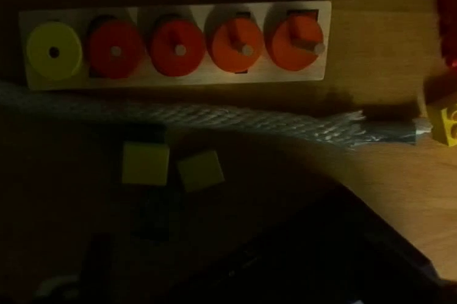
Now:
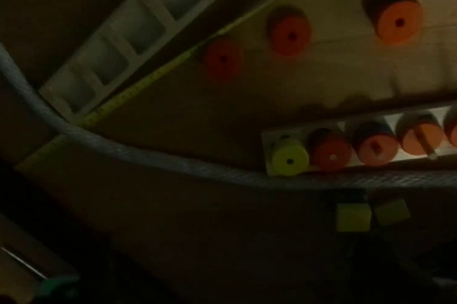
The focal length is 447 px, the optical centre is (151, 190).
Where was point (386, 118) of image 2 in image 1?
[192, 9]
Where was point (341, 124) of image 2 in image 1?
[132, 11]
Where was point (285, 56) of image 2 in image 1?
out of view
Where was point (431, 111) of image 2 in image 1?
[250, 6]
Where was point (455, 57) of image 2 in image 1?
out of view
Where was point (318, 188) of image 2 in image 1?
[101, 119]
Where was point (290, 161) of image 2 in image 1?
[54, 51]
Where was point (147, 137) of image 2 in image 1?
out of view
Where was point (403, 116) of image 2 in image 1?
[214, 10]
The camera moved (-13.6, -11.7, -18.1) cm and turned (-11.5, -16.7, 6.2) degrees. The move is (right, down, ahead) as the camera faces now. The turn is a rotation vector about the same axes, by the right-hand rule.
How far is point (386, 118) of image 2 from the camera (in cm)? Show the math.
In image 1: (192, 9)
Lens distortion: small
Without the rotation = (192, 9) rotated by (11.5, 16.7, -6.2) degrees = (315, -137)
Disparity in y = -137 - 118 = -255 px
Pixels from centre = -137 - 190 = -327 px
Depth = (focal length × move down - pixels from centre × move ahead) / disparity = (447 × (-11.7) - (-327) × (-18.1)) / (-255) = (-5229.9 - 5918.7) / (-255) = -11148.6 / (-255) = 43.7 cm
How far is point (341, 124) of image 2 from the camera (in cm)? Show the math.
In image 1: (132, 11)
Lens distortion: small
Without the rotation = (132, 11) rotated by (11.5, 16.7, -6.2) degrees = (242, -115)
Disparity in y = -115 - 124 = -239 px
Pixels from centre = -115 - 190 = -305 px
Depth = (focal length × move down - pixels from centre × move ahead) / disparity = (447 × (-11.7) - (-305) × (-18.1)) / (-239) = (-5229.9 - 5520.5) / (-239) = -10750.4 / (-239) = 45.0 cm
